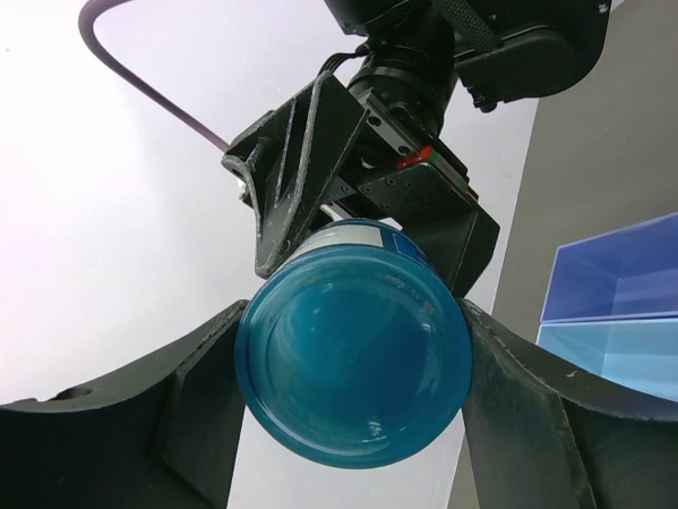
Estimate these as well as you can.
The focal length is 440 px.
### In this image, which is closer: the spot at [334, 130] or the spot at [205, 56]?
spot at [334, 130]

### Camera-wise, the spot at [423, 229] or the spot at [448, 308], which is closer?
spot at [448, 308]

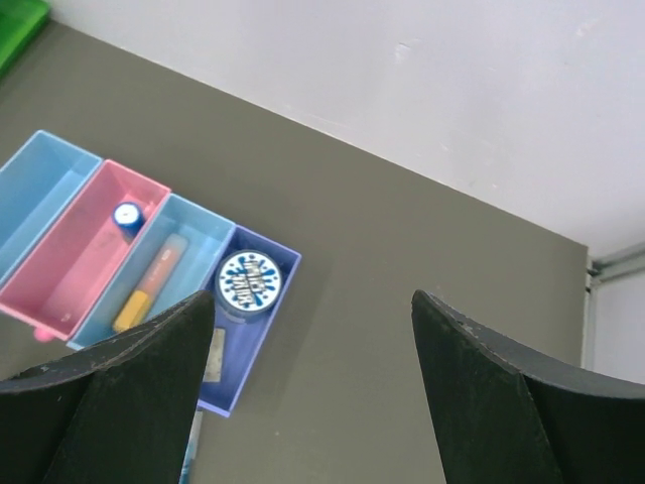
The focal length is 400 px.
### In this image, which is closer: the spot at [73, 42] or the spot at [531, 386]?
spot at [531, 386]

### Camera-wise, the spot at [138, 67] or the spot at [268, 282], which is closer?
spot at [268, 282]

